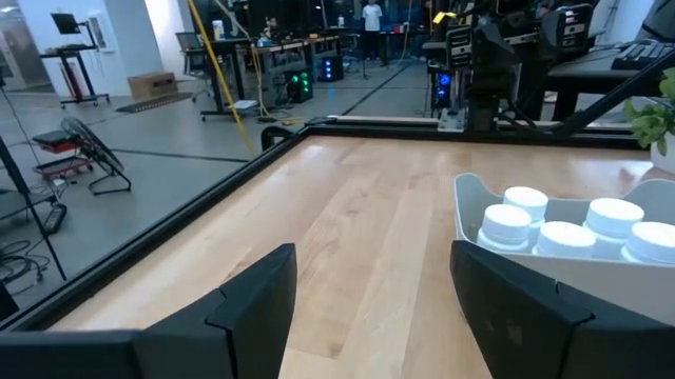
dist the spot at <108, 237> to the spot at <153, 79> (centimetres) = 406.1
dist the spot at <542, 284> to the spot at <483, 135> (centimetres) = 64.8
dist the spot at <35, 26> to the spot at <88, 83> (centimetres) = 86.9
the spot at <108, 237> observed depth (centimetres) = 207.2
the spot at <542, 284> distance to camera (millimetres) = 72
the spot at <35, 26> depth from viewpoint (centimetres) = 458.3
